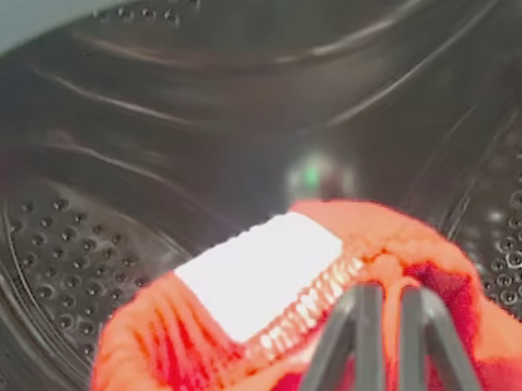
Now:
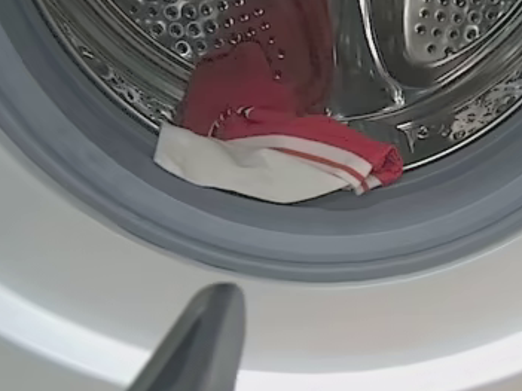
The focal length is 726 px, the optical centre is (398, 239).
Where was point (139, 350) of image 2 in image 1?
out of view
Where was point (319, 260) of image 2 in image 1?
out of view
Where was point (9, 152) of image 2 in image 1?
out of view
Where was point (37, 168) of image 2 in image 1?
out of view
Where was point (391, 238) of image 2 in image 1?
out of view
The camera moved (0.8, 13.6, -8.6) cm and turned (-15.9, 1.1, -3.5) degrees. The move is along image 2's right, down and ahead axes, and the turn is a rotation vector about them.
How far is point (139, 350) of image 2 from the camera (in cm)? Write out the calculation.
Same point in image 1: out of view, so can't triangulate
Estimated depth ~ 36.6 cm
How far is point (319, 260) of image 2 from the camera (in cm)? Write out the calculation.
Same point in image 1: out of view, so can't triangulate
Estimated depth ~ 34.9 cm
